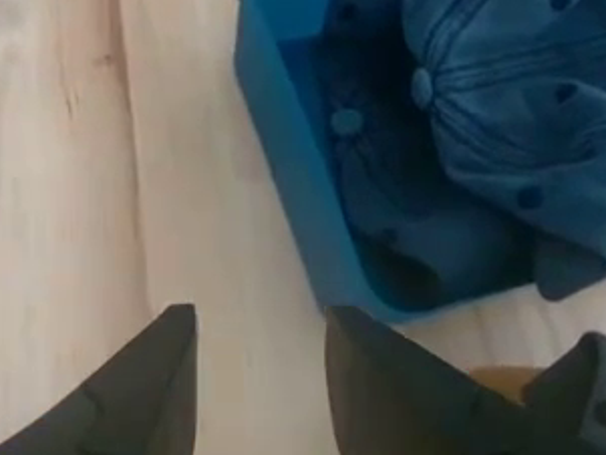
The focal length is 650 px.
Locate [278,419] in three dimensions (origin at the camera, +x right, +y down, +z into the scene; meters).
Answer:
(-0.012, 0.086, 0.293)

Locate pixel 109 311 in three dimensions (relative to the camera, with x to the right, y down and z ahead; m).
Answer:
(-0.088, 0.038, 0.287)

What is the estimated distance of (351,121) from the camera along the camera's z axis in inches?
13.56

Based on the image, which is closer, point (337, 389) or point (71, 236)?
point (337, 389)

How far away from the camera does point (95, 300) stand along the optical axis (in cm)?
28.7

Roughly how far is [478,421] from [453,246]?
0.23 m

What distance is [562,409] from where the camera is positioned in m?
0.23

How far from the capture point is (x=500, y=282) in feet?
0.95

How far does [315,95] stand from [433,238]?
11.0 centimetres

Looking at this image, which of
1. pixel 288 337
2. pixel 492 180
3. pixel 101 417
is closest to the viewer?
pixel 101 417

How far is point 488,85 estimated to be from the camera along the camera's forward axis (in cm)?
29.1

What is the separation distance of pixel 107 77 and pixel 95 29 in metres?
0.03

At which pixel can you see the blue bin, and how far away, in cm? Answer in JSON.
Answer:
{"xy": [272, 77], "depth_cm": 29.7}

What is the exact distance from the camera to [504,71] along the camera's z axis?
0.29 m

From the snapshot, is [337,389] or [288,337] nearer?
[337,389]

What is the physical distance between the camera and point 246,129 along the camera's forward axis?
34.3 centimetres

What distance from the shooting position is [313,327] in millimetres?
314
